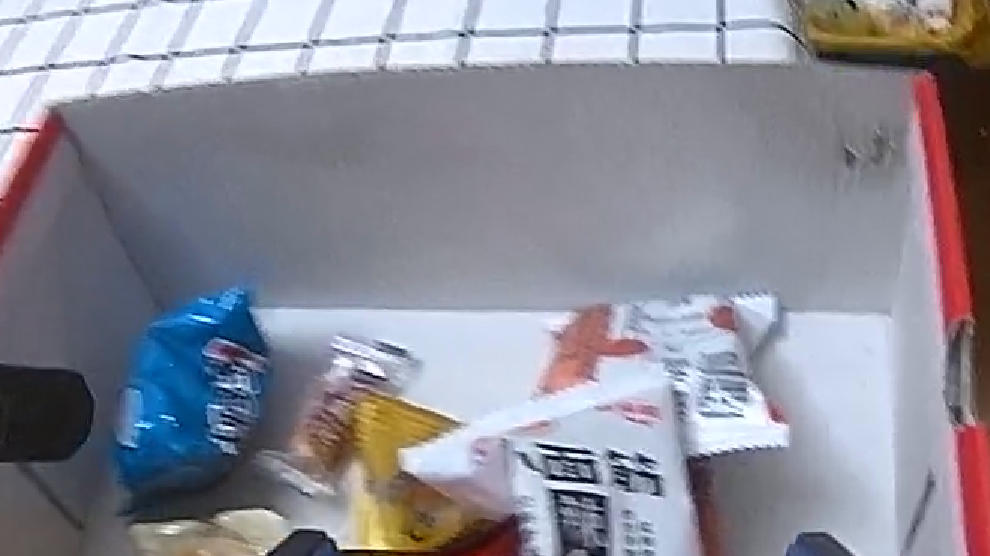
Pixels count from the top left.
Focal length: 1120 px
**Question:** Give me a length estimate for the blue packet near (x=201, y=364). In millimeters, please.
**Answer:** I make the blue packet near (x=201, y=364) about 67 millimeters.

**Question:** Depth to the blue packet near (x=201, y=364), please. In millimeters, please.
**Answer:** The camera is 352 millimeters from the blue packet near (x=201, y=364).

